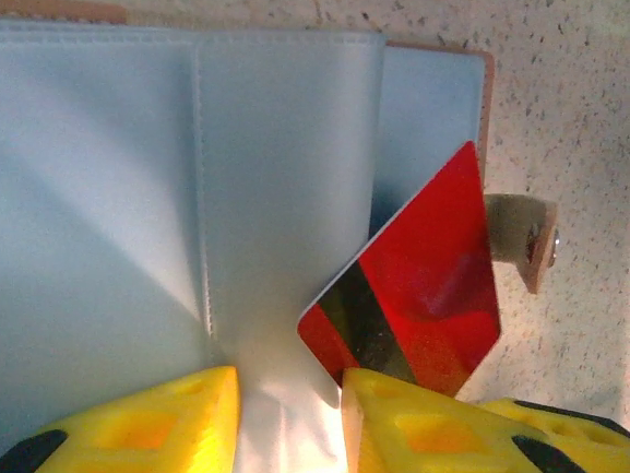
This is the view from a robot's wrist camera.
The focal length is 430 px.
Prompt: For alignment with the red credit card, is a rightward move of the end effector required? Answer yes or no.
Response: yes

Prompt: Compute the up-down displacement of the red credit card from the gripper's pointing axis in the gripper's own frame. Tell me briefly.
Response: Estimate: 1.0 centimeters up.

